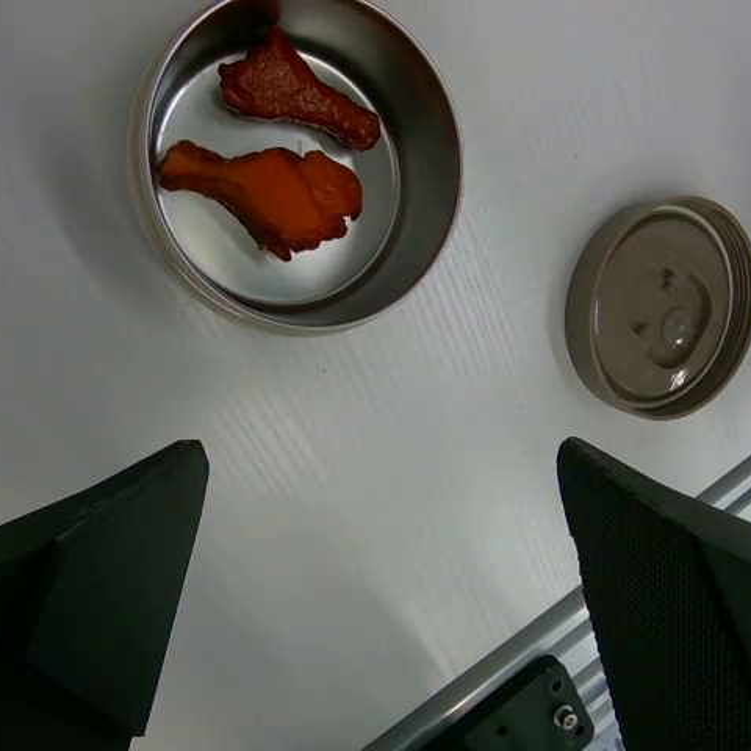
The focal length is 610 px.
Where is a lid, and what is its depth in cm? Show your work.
Position in the image: (662, 301)
Endpoints: (662, 202), (662, 418)
Size in the image = 418 − 202 = 216 px
Actual size ≈ 11.4 cm
Depth = focal length × actual size / size in the image = 610 × 11.4 / 216 = 32.2 cm
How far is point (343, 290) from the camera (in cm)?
25.7
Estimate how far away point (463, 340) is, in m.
0.292
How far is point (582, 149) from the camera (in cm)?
29.6
